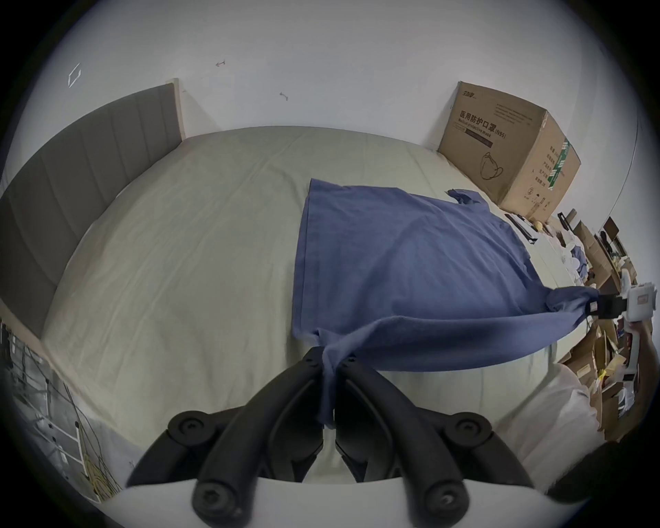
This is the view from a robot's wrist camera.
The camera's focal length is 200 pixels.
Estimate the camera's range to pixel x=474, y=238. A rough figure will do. 37 cm
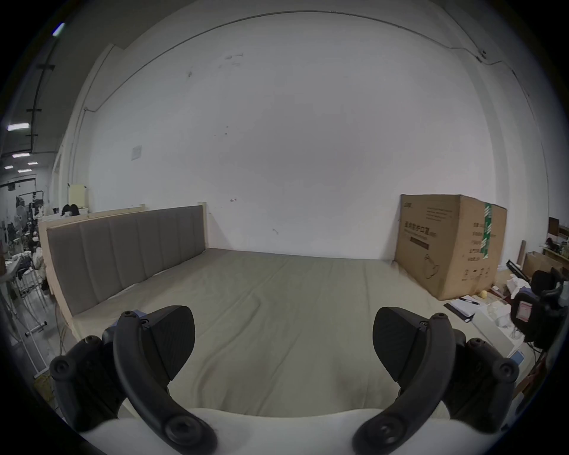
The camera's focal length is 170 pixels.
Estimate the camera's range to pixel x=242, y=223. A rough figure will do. 126 cm
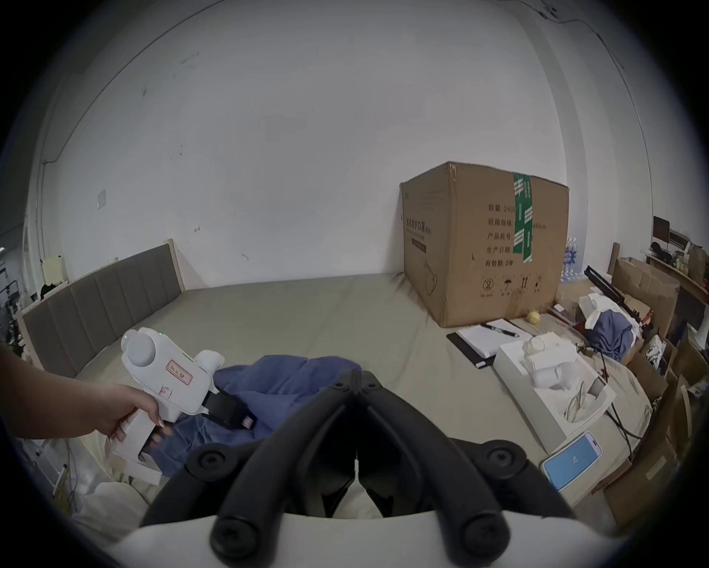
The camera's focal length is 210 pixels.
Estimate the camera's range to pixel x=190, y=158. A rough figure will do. 91 cm
